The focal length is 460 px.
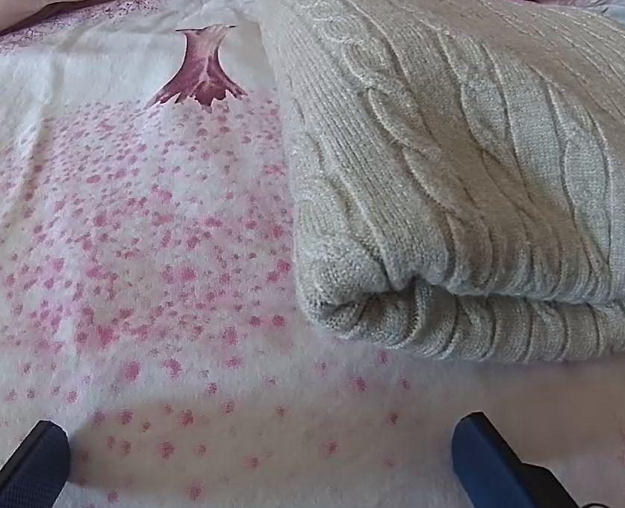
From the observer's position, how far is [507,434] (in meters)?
0.112

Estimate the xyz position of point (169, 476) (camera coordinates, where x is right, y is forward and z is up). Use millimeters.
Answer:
(-34, 98, -53)

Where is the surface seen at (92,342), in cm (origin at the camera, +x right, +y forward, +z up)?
(-6.1, 11.8, -2.4)

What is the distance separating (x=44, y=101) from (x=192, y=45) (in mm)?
86

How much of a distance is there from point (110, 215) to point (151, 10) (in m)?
0.197

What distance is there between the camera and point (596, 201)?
109 millimetres

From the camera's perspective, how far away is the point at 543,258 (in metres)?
0.102

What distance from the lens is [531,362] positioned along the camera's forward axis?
12.6 cm

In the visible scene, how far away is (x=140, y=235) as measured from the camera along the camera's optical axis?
0.473 ft

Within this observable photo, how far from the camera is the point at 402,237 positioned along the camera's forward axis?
0.281 feet

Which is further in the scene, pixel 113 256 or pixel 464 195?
pixel 113 256

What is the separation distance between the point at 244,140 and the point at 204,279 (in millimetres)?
68

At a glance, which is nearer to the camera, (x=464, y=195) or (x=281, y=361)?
(x=464, y=195)

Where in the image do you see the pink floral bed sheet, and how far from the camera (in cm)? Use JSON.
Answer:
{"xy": [129, 270], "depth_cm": 13.5}

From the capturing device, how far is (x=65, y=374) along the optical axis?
11.1 centimetres

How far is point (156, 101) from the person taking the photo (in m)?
0.194

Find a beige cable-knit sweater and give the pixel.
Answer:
[510,173]

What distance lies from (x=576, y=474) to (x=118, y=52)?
28.1cm

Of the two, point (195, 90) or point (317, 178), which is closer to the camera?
point (317, 178)
